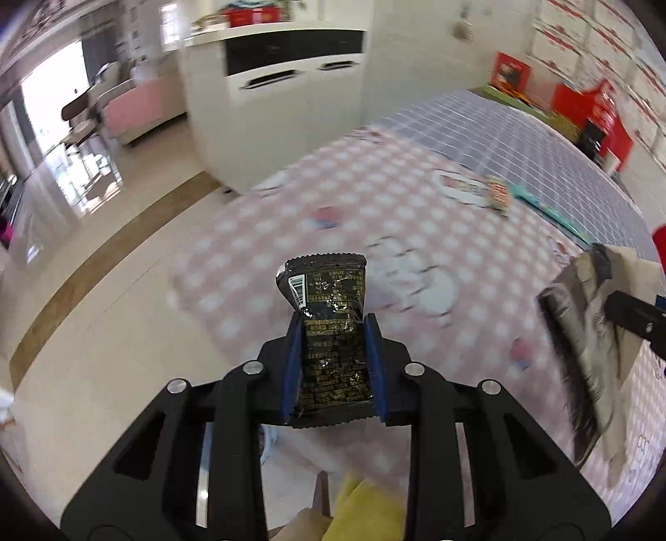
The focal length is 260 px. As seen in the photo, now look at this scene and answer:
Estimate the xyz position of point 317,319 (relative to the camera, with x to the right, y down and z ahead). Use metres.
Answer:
(-0.007, 0.029, 0.115)

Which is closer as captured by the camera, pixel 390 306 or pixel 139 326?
pixel 390 306

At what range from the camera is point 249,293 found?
0.159m

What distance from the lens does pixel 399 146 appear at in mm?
291

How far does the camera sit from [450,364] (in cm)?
13.7

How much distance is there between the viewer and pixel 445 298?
16.6cm

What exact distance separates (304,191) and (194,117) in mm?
1279

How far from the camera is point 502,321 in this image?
0.156m

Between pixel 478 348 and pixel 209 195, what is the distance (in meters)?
1.413

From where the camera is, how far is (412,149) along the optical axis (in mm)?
291

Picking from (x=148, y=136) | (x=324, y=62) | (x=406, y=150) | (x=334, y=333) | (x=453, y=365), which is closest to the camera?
(x=334, y=333)

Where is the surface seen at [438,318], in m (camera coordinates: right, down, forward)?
(0.069, 0.041, 0.157)

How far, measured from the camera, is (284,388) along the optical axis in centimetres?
6.8

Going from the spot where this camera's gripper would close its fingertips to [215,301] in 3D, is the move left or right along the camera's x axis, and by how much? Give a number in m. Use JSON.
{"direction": "left", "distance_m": 0.077}

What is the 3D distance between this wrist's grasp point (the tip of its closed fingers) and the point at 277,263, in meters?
0.066

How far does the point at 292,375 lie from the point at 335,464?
76mm

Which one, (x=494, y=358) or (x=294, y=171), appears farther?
(x=294, y=171)

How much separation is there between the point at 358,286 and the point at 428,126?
341mm

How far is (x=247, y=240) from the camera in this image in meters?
0.185

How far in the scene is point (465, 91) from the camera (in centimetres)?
58.8

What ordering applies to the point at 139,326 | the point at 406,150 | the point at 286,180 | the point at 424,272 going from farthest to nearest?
1. the point at 139,326
2. the point at 406,150
3. the point at 286,180
4. the point at 424,272

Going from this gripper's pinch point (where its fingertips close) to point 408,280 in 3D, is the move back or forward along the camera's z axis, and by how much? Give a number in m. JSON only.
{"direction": "forward", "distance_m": 0.044}

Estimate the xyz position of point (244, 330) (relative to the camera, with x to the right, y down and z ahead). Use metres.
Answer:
(-0.054, 0.045, 0.144)

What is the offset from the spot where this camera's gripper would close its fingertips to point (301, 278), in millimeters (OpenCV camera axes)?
(-16, -23, 1)

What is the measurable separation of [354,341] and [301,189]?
6.18 inches

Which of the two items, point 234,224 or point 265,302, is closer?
point 265,302

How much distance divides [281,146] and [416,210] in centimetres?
104.8
